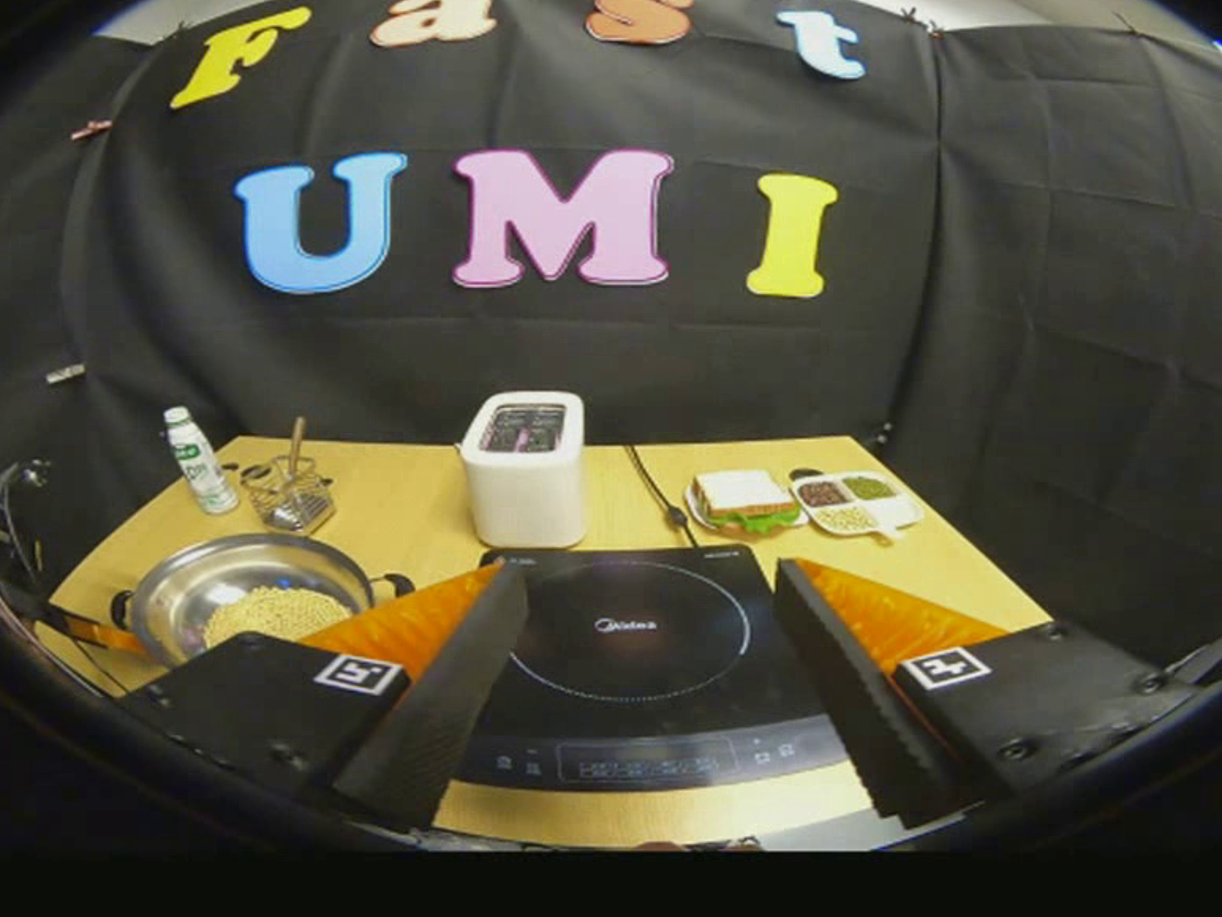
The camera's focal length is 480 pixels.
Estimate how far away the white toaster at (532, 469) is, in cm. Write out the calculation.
True span ≈ 12.0 cm
Endpoints: (466, 471), (586, 468)
Apparent span = sqrt((586 - 466)^2 + (471 - 468)^2) = 120 px
Depth = focal length * true span / apparent span = 480 * 12.0 / 120 = 48.0 cm
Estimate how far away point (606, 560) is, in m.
0.448
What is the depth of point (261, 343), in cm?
64.6
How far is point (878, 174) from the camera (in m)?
0.723
